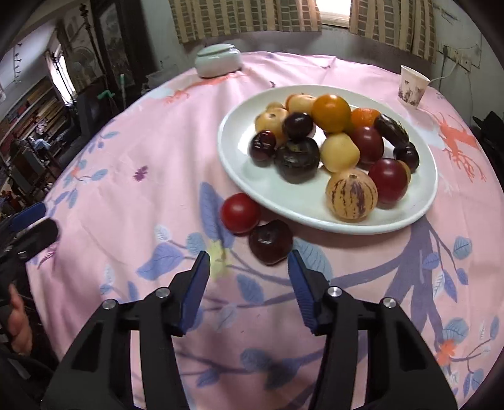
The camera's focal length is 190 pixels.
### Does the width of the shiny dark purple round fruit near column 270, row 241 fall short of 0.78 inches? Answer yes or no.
No

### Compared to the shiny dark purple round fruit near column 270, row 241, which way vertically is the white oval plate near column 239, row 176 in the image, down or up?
Up

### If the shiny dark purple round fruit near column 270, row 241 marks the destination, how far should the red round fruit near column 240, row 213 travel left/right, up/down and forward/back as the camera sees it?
0.8 inches right / 0.8 inches down / 0.6 inches back

